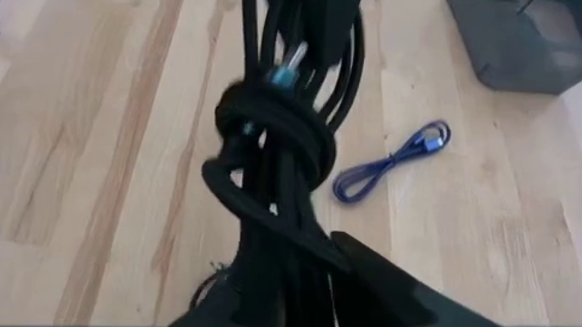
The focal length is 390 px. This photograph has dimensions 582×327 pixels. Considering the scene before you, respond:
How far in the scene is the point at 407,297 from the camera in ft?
0.224

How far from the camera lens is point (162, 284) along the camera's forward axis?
0.932 feet

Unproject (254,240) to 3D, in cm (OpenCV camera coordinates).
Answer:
(-0.9, 1.9, 9.5)

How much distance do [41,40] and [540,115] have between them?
0.543 metres

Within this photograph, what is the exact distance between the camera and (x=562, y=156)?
44.1cm

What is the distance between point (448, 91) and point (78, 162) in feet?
1.279

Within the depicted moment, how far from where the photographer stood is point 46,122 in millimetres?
330

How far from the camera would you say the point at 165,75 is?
38.3cm

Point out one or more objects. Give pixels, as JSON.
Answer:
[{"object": "blue-purple cable", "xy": [391, 164]}]

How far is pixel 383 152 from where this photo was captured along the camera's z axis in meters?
0.392

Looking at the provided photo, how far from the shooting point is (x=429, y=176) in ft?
1.277

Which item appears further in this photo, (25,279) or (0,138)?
(0,138)

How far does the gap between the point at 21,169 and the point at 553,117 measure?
55.0cm

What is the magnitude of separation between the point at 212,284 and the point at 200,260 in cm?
2.2

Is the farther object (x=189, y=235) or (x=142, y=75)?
(x=142, y=75)

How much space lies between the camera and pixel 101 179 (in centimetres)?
31.5

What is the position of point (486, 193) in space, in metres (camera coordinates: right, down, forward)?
(0.190, 0.030, 0.394)

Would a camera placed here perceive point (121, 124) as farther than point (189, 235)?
Yes
